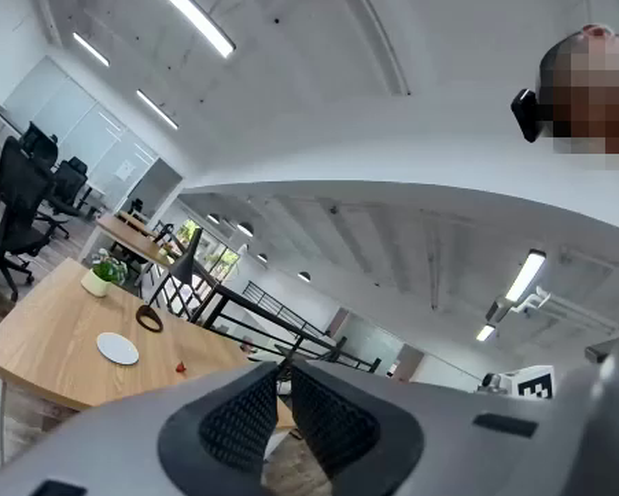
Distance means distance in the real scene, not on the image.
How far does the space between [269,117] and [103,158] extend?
4.07 meters

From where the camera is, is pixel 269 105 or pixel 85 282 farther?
pixel 269 105

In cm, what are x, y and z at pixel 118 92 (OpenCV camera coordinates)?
(-429.7, -377.5, 295.4)

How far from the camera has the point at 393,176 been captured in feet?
4.03

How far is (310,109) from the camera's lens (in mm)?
2746

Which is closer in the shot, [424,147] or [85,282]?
[85,282]

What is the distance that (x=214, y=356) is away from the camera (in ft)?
3.12

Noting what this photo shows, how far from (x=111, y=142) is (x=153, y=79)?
6.042ft

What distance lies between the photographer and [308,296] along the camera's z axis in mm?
6997

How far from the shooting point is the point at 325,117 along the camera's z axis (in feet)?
7.74

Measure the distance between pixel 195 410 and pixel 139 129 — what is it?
6.11 meters

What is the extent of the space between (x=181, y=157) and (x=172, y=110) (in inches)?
47.85

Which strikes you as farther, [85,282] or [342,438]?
[85,282]

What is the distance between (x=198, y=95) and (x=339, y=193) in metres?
4.32

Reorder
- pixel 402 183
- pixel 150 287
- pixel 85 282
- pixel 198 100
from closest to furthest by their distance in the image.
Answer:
pixel 85 282
pixel 402 183
pixel 150 287
pixel 198 100

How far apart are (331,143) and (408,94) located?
926 millimetres

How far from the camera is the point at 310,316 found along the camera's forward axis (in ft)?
22.57

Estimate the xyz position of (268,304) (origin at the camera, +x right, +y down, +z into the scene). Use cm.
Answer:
(-139.3, 195.2, 687.4)

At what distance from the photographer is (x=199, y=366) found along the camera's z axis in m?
0.76

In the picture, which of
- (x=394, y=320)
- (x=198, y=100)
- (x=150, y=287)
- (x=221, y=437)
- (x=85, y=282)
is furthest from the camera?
(x=394, y=320)

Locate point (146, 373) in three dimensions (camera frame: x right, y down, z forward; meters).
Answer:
(-0.519, 0.412, 0.482)

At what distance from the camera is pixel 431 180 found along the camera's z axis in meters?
1.06

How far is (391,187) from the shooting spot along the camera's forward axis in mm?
1244
